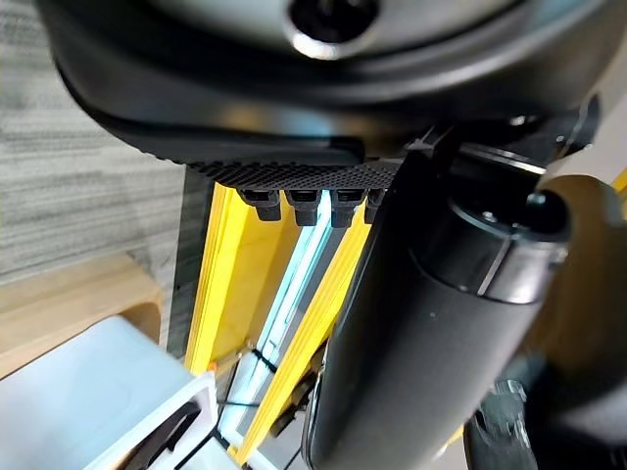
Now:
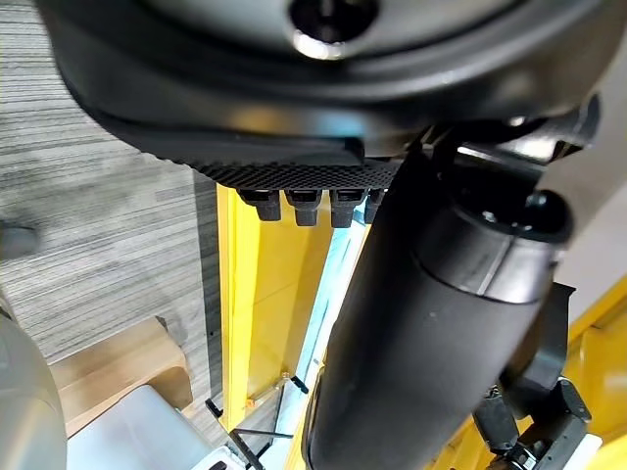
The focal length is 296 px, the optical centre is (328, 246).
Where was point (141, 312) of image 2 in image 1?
[113, 242]
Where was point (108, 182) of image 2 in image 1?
hidden
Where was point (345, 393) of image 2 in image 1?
on the gripper
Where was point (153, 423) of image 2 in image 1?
[132, 349]
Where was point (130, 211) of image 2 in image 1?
hidden
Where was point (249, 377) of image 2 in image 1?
[217, 335]
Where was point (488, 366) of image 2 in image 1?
on the gripper
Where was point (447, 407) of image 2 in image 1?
on the gripper
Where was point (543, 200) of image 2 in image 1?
on the gripper
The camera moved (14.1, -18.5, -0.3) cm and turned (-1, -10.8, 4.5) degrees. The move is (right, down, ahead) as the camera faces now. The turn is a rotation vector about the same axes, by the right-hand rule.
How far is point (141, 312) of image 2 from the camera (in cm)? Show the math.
Match in image 1: (113, 242)
Lens distortion: small
Without the rotation = (113, 242) rotated by (1, 10.8, -4.5) degrees = (189, 251)
Parallax in y = 251 − 312 = -61 px
Pixels from centre = 251 − 246 = 5 px
Depth = (focal length × move down − pixels from centre × move ahead) / parallax = (296 × (-18.5) − 5 × (-0.3)) / (-61) = (-5476 − (-1.5)) / (-61) = -5474.5 / (-61) = 89.7 cm
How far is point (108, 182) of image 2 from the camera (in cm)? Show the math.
Match in image 1: hidden, so can't triangulate
Estimated depth ≈ 64.8 cm
